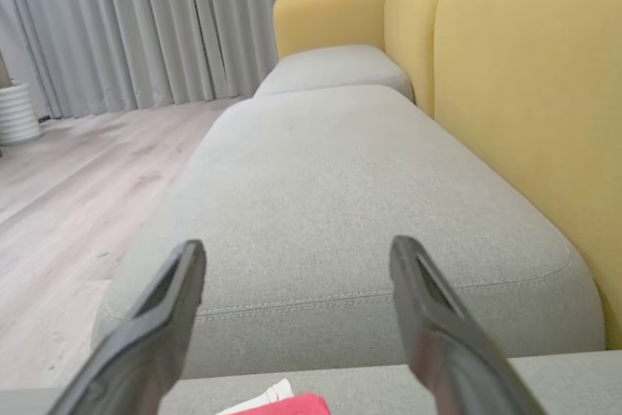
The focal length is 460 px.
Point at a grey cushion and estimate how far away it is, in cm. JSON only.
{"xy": [325, 171], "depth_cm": 69.2}
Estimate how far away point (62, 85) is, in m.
3.55
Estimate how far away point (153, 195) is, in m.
1.75
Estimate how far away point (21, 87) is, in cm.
288.1
